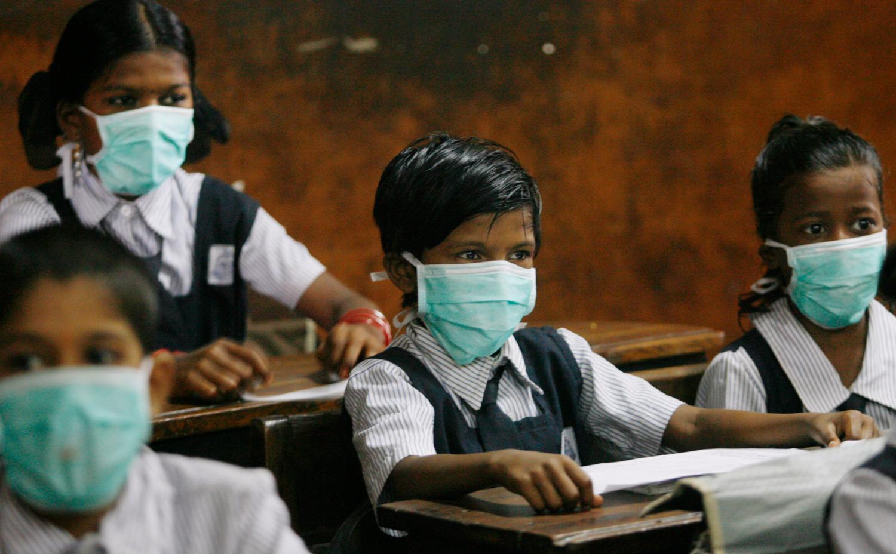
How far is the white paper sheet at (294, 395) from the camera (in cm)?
470.5
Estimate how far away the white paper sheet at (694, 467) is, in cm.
431.8
